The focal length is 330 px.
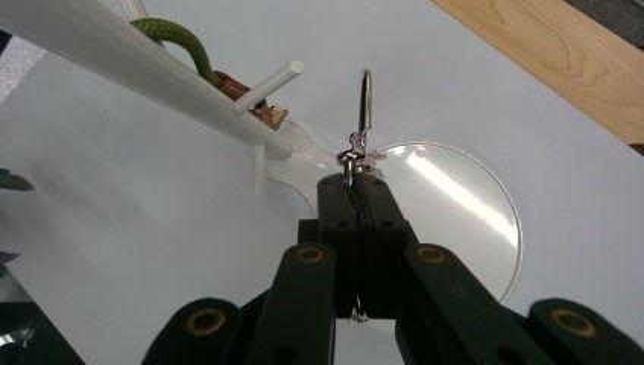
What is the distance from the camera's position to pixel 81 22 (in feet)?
0.294

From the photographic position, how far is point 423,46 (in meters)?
0.303

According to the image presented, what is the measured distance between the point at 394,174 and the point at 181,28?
0.685 ft

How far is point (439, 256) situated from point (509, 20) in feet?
1.084

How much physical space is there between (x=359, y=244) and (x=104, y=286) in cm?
36.7

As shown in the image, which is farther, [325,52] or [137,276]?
[137,276]

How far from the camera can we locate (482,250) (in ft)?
0.910

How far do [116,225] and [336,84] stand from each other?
0.893ft

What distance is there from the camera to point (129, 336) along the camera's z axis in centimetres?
33.8

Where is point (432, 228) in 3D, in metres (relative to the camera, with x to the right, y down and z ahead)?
(0.096, 0.040, 0.285)

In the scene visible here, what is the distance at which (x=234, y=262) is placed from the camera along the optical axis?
0.323 m

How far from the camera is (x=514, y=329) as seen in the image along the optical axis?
0.050m

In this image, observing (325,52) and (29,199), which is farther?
(29,199)

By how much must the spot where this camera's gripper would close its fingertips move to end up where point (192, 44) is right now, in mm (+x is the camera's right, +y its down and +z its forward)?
(-64, -65, 27)

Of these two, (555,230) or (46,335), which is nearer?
(555,230)

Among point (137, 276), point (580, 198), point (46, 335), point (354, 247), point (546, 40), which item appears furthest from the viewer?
point (46, 335)

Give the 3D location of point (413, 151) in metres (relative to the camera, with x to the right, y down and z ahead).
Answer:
(0.082, -0.027, 0.293)

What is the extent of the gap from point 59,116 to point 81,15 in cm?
35.9

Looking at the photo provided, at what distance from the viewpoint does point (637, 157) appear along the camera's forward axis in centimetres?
26.9

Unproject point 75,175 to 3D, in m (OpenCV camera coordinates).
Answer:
(-0.270, -0.007, 0.359)

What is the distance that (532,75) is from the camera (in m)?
0.303

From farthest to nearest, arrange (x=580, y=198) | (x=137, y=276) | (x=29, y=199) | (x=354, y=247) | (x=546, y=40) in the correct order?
(x=29, y=199)
(x=137, y=276)
(x=546, y=40)
(x=580, y=198)
(x=354, y=247)

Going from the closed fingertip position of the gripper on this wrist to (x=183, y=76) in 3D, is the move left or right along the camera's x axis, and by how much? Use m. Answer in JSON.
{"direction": "left", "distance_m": 0.065}

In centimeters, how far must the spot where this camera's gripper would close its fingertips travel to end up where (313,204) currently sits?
18.9

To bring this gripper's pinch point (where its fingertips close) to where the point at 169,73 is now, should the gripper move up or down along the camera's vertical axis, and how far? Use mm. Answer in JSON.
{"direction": "up", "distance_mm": 48}

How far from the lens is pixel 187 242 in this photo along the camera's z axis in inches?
13.09

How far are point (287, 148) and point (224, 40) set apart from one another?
14.2 cm
